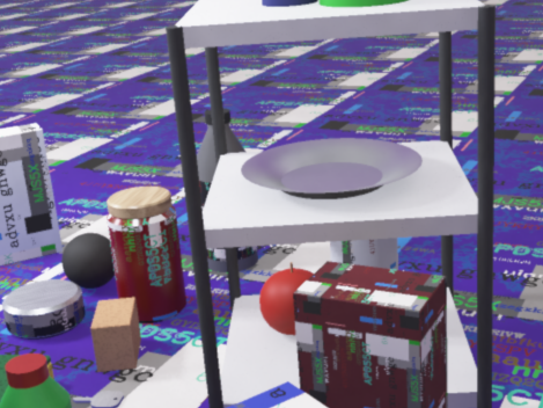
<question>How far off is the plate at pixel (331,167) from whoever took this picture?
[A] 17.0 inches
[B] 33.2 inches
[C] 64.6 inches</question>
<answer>[B]</answer>
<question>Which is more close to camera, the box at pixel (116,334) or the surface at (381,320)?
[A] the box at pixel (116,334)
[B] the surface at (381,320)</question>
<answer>[B]</answer>
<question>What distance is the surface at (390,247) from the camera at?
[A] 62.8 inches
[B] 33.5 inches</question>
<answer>[B]</answer>
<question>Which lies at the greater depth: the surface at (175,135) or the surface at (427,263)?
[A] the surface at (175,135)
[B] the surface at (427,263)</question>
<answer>[A]</answer>
